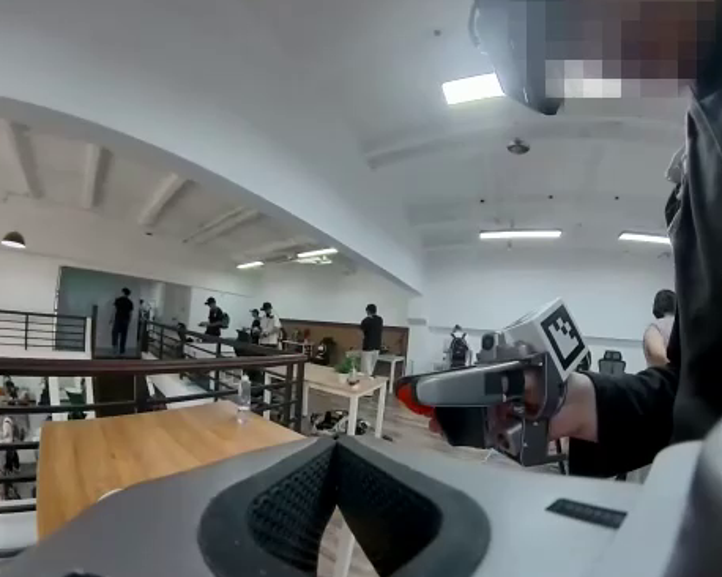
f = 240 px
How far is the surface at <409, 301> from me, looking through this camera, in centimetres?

446.9 centimetres

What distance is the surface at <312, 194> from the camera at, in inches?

71.7 inches

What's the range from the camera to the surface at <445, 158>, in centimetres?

245.8 centimetres

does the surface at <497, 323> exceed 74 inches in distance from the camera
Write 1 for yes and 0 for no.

1

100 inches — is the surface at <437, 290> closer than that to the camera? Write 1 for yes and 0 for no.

0

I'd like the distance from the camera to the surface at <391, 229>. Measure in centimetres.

308.4 centimetres

